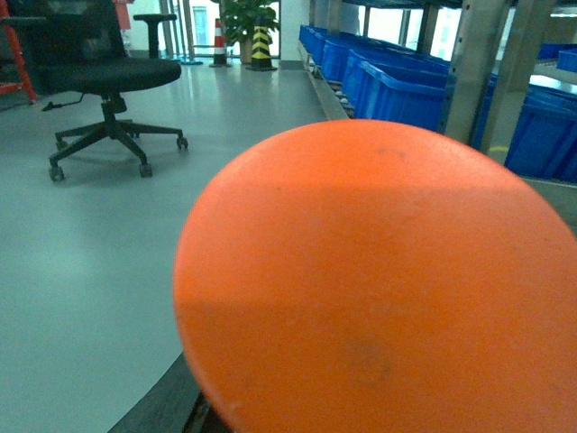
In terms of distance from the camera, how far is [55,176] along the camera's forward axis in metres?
1.531

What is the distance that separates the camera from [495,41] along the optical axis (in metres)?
0.621

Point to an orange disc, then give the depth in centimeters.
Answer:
(379, 290), 6.2 centimeters

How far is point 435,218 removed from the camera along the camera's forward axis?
0.068 meters

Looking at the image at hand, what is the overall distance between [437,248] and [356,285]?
17 millimetres

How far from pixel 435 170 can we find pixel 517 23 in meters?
0.660

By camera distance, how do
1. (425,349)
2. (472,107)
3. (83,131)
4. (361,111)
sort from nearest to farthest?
(425,349)
(472,107)
(361,111)
(83,131)

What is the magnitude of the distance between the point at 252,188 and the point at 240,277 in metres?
0.018

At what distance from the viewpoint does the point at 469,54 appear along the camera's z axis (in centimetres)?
63.6

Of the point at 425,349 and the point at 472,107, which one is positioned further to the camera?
the point at 472,107

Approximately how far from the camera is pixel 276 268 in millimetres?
64

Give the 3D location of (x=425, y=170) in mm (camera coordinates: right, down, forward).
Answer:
(27, -11, 74)

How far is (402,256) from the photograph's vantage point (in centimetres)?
6.4

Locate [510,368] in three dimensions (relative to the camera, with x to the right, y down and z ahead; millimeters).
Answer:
(34, 23, 56)

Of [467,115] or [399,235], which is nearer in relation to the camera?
[399,235]

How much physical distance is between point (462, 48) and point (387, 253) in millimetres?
708

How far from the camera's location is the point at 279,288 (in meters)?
0.062

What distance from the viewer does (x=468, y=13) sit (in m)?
0.609
